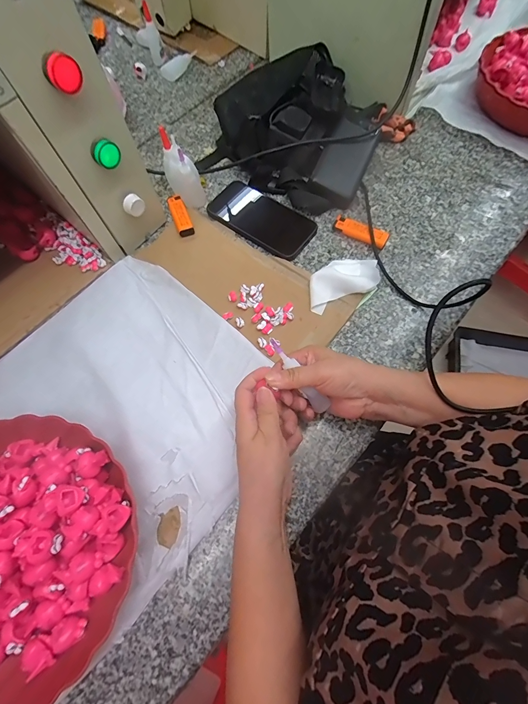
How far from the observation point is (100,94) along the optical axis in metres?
0.324

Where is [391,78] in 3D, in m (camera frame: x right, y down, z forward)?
(0.208, -0.448, 0.523)

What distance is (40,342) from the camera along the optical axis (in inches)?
16.31

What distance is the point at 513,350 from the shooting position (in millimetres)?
1126

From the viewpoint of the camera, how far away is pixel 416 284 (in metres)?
0.443

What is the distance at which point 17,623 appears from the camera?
0.965ft

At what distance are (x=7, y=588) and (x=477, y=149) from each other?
846 millimetres

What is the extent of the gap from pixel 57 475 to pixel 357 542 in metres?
0.295

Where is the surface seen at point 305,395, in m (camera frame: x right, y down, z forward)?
(0.043, 0.046, 0.338)

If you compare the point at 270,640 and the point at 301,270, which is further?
the point at 301,270

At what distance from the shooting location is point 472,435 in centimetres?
25.4

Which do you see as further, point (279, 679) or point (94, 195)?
point (94, 195)

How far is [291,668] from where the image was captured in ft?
0.818

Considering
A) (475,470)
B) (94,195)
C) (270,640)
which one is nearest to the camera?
(475,470)

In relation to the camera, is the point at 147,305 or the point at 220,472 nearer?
the point at 220,472

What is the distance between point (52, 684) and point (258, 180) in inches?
24.43

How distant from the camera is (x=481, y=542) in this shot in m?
0.193

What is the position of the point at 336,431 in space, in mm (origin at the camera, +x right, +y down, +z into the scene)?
(85, 93, 372)

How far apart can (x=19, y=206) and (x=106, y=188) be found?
0.178m

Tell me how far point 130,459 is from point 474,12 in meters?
1.081

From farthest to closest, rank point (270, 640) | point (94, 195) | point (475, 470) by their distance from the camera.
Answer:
1. point (94, 195)
2. point (270, 640)
3. point (475, 470)

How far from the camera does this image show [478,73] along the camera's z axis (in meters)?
0.547

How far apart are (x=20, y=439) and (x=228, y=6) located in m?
0.862
